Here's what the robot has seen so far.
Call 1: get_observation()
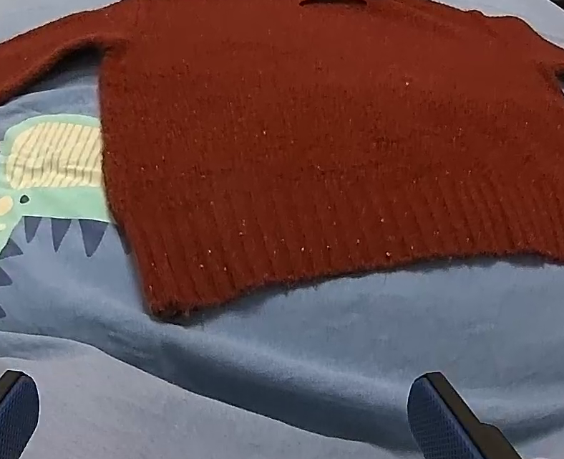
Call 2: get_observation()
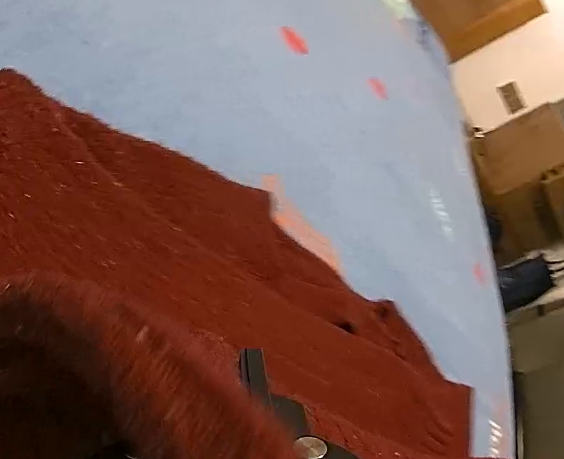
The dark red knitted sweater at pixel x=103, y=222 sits two hundred twenty-four millimetres from the camera.
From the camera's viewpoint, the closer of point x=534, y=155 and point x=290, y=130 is point x=290, y=130.
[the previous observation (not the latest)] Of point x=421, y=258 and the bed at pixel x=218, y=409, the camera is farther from point x=421, y=258.
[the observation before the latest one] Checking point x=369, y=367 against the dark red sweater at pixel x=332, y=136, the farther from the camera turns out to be the dark red sweater at pixel x=332, y=136.
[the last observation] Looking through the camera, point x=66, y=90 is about two hundred sixty-five millimetres away.
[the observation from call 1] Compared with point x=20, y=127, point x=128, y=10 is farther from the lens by one hundred sixteen millimetres.
